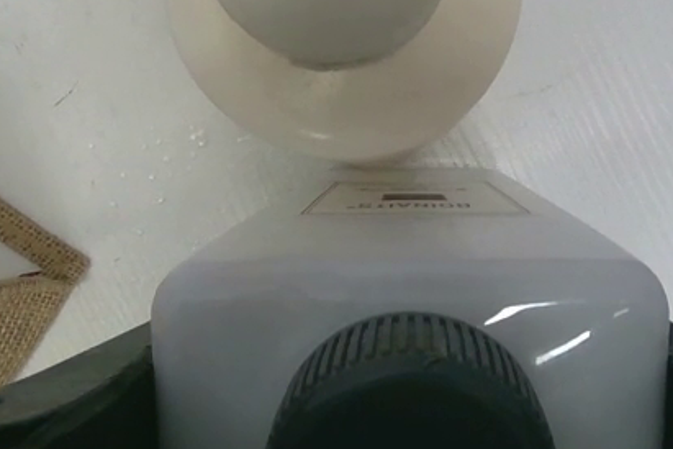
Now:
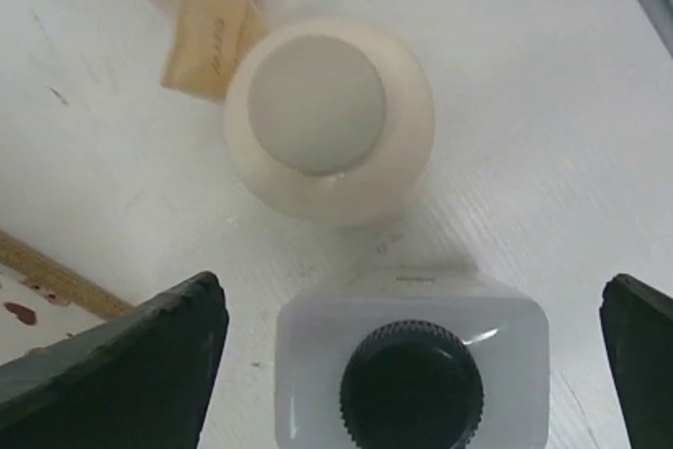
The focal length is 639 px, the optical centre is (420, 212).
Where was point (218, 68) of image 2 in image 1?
out of view
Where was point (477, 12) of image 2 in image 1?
out of view
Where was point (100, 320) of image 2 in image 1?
[10, 255]
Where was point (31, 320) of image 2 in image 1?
out of view
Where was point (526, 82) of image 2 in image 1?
out of view
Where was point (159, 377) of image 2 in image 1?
on the gripper
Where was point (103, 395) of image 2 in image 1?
on the gripper
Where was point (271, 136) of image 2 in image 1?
out of view
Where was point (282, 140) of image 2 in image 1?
out of view
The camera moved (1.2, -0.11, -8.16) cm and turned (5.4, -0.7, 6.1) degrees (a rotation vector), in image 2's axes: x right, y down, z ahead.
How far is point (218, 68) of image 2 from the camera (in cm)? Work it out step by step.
Match in image 1: out of view, so can't triangulate
Depth by eye: about 21.9 cm
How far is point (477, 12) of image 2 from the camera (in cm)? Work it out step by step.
Match in image 1: out of view, so can't triangulate
Depth by eye: about 33.7 cm
